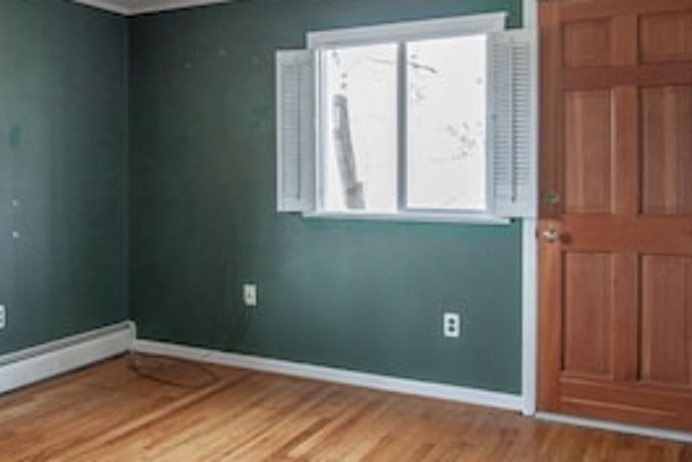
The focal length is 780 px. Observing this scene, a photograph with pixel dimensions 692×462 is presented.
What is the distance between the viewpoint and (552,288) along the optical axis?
4414 mm

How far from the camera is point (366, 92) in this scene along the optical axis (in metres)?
4.77

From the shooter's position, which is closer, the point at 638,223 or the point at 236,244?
the point at 638,223

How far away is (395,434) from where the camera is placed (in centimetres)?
403

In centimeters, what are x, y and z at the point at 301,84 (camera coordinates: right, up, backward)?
(-29, 90, -481)

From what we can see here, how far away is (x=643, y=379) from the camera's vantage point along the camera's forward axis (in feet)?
14.1

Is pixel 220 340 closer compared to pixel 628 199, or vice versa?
pixel 628 199

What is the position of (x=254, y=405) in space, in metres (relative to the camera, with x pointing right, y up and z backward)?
(-0.52, -0.96, -4.34)

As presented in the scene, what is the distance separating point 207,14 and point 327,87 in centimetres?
97

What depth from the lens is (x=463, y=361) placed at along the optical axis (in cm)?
462

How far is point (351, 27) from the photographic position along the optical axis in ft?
15.4

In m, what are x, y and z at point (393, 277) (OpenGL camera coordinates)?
(0.23, -0.26, -4.72)

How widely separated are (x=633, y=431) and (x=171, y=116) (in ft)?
10.5

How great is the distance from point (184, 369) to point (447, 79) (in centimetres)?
239

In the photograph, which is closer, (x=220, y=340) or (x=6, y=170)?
(x=6, y=170)

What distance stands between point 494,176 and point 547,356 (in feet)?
3.17

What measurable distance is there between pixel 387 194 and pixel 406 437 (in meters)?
1.43

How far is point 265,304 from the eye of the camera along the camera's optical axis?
504cm

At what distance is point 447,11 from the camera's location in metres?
4.49

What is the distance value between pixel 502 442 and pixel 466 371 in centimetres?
63

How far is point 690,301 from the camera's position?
423 centimetres
